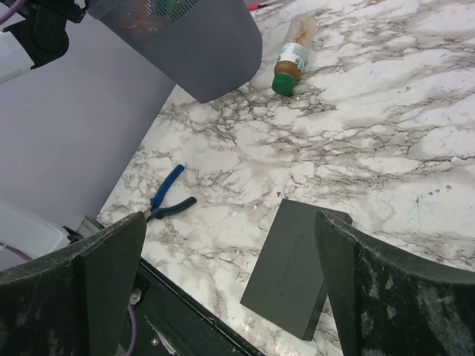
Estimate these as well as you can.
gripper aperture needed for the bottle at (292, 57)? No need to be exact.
5cm

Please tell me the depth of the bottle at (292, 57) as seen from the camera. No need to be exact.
53cm

